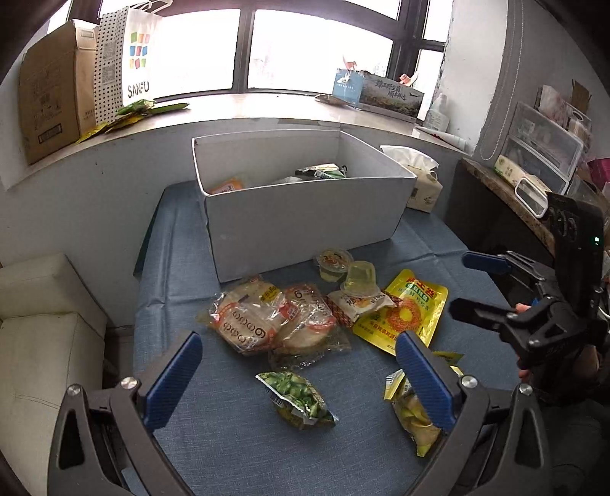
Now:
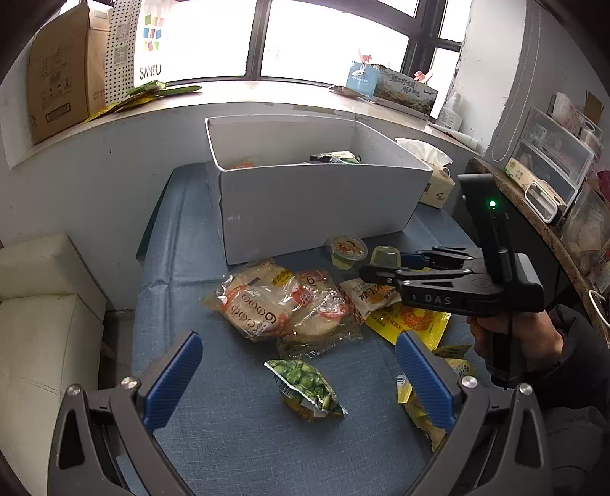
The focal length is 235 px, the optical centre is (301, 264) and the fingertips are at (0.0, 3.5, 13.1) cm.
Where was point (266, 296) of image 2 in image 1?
[255, 312]
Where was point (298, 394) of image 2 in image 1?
[288, 404]
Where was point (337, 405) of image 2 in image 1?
[327, 413]
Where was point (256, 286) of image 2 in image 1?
[246, 303]
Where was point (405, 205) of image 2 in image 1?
[391, 213]
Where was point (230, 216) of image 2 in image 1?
[220, 235]
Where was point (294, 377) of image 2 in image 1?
[283, 388]
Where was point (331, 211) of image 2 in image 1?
[316, 226]
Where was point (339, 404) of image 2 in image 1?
[329, 412]
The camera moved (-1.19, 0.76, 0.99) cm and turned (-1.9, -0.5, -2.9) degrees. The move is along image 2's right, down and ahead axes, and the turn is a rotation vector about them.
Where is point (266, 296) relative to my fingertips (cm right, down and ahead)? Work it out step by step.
Same point in image 1: (255, 312)
Lens distortion: small
With the camera's turn undone = (255, 312) rotated by (1.9, 0.5, 2.9) degrees = (255, 302)
Parallax in x = 255 - 266 = -11 px
Pixels from centre = 255 - 301 = -46 px
Depth = (focal length * move right - pixels from centre * move ahead) / parallax = (235 * (-1.19) - (-46) * 0.99) / (-11) = (-279.65 - (-45.54)) / (-11) = -234.11 / (-11) = 21.3 cm
Right of the camera = (x - centre x) * depth / focal length = (266 - 301) * 21.3 / 235 = -3.2 cm
Down from the camera = (y - centre y) * depth / focal length = (296 - 264) * 21.3 / 235 = 2.9 cm
From the fingertips = (right, down, depth) - fingertips = (-3.2, 2.9, 21.3) - (0.0, 3.5, 13.1) = (-3.2, -0.6, 8.2) cm
Between the fingers? no
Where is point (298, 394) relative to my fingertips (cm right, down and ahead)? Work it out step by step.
Same point in image 1: (288, 404)
Lens distortion: too large to triangulate
Depth by eye: about 15.8 cm
Right of the camera: about -0.2 cm
Down from the camera: about 9.8 cm
From the fingertips = (right, down, depth) - fingertips = (-0.2, 9.8, 15.8) - (0.0, 3.5, 13.1) = (-0.2, 6.3, 2.7) cm
Between the fingers? no
